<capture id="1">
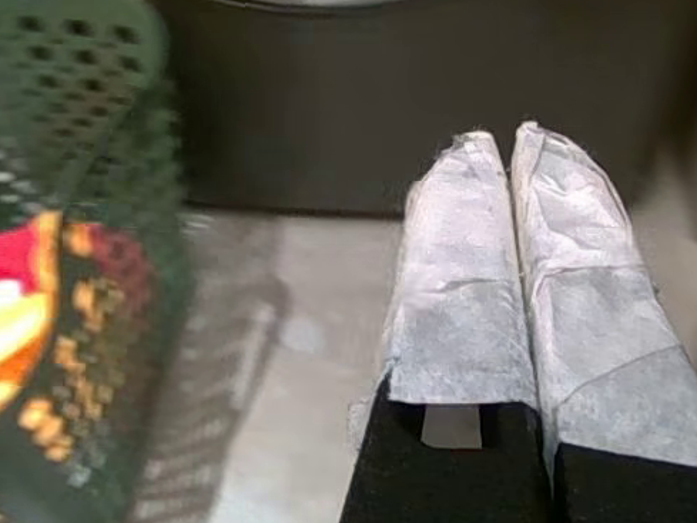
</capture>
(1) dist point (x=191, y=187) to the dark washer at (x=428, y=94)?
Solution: Straight line: 28.2 centimetres.
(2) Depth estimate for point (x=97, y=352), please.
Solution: The camera is 64.1 centimetres from point (x=97, y=352).
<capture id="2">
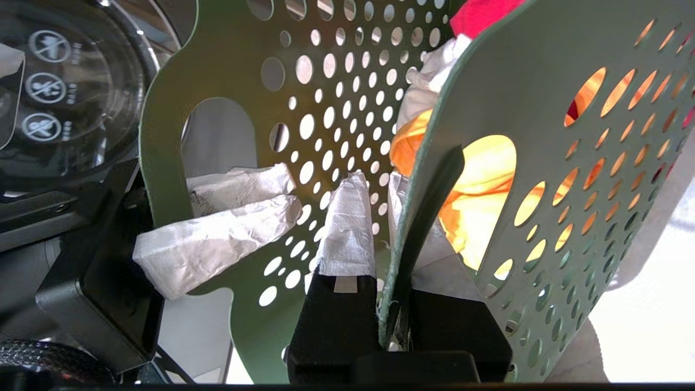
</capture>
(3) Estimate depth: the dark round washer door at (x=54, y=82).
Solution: Maybe 68.9 centimetres.
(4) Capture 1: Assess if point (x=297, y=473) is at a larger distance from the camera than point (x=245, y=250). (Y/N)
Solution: N
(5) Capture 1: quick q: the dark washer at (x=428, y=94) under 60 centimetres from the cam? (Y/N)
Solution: N
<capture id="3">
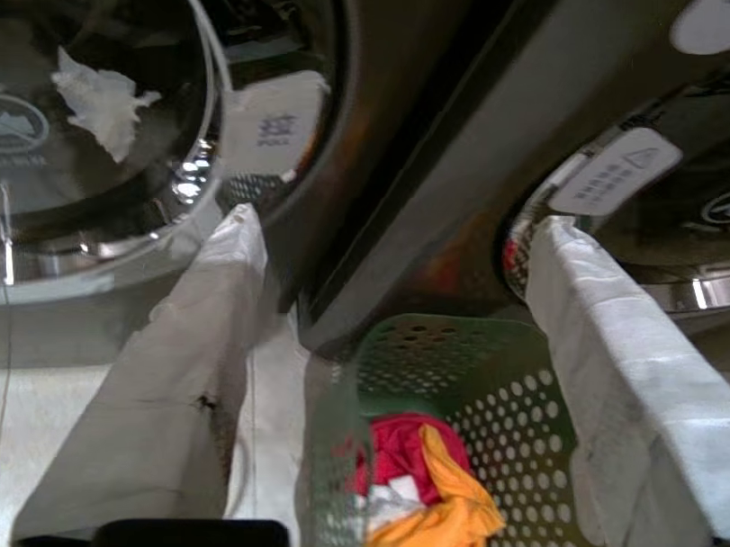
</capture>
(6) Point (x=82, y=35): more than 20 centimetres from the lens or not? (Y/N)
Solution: Y
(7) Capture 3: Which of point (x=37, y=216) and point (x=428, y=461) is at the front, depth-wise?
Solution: Point (x=37, y=216), it seems.
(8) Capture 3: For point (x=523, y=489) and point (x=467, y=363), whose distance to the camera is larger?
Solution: Probably point (x=467, y=363).
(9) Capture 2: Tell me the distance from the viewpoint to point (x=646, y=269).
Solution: Its depth is about 52.4 centimetres.
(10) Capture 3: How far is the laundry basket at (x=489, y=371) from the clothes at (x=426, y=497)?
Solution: Looks like 18.8 centimetres.
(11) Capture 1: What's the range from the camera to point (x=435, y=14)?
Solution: Somewhere near 73.3 centimetres.
